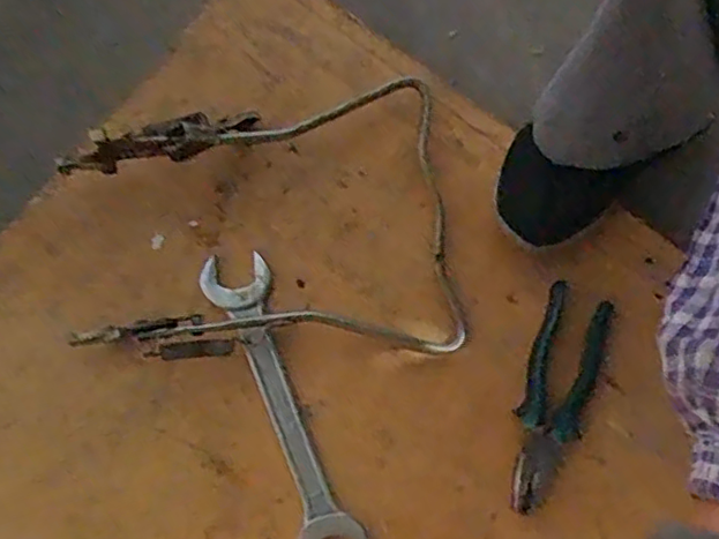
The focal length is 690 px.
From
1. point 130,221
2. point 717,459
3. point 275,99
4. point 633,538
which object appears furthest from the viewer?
point 275,99

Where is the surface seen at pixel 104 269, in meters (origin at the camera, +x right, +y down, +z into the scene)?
(-0.232, 0.000, 0.635)

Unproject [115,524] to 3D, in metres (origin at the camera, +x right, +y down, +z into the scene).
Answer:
(-0.208, 0.218, 0.589)

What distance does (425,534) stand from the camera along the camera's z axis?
58.8cm

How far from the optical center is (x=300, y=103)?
724 mm

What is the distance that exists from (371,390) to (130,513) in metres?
0.230

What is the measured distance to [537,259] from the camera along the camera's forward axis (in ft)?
2.065

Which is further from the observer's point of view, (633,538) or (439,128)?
(439,128)

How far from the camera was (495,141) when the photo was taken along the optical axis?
0.671m

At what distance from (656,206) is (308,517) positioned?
0.409m

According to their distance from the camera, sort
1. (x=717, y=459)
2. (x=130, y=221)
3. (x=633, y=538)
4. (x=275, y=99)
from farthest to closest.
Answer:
(x=275, y=99)
(x=130, y=221)
(x=633, y=538)
(x=717, y=459)

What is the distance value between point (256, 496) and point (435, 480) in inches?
6.09

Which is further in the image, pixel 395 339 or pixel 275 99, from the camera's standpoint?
pixel 275 99

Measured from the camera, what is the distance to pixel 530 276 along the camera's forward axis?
62.5 centimetres

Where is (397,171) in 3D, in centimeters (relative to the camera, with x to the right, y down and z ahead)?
(3.7, -9.4, 66.7)

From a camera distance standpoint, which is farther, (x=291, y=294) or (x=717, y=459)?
(x=291, y=294)

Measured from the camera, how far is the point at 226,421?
23.72 inches

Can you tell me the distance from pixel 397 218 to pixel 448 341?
0.127 meters

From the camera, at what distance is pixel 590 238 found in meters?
0.622

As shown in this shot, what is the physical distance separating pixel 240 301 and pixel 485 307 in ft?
0.718

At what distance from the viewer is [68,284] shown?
63.2 centimetres

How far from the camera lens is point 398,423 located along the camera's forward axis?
607 millimetres

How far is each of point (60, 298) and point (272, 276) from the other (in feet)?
0.635
